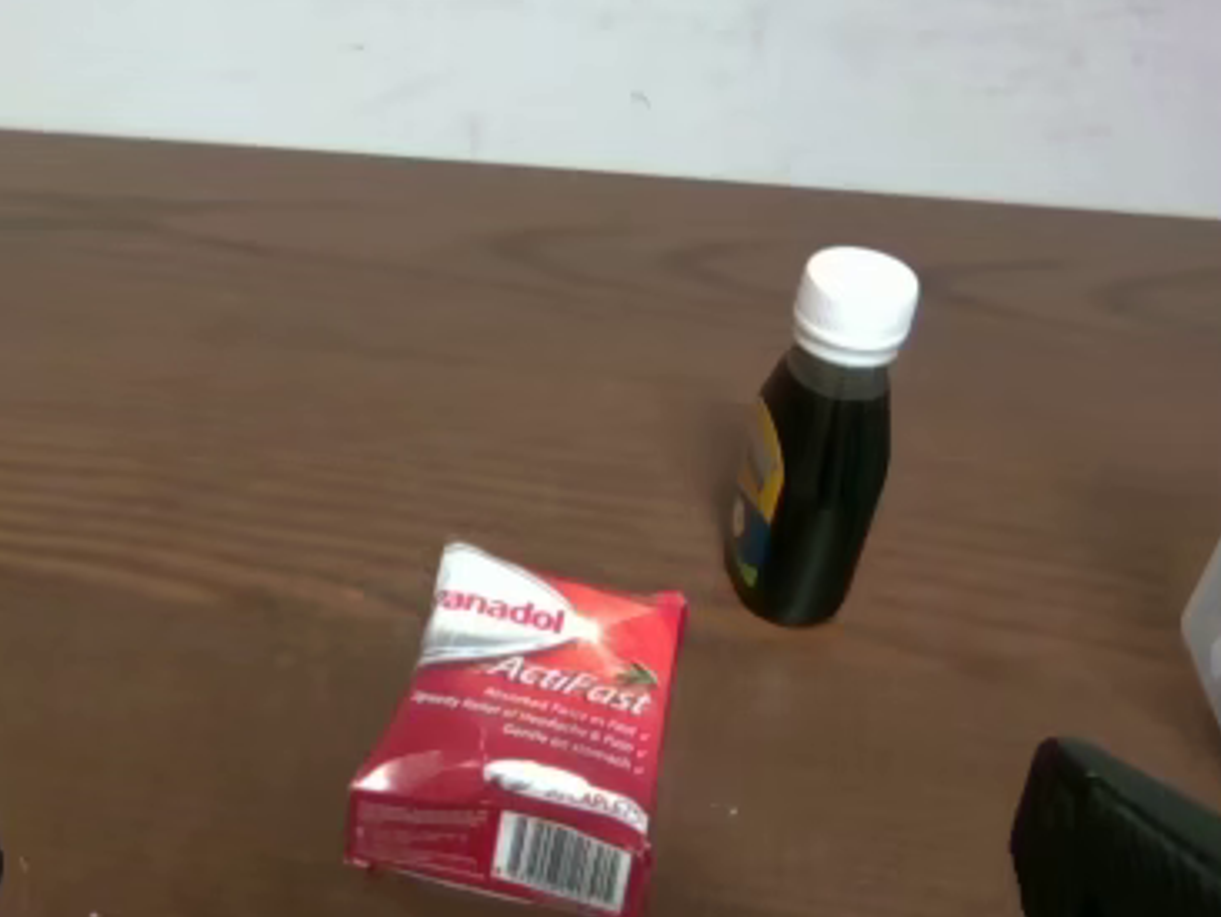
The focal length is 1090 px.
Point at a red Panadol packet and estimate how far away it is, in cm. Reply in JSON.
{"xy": [505, 788], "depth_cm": 24.1}
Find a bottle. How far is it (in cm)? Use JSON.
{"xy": [815, 455], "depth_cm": 29.0}
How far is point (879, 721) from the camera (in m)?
0.303
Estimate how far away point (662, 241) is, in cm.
53.3
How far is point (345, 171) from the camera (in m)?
0.586
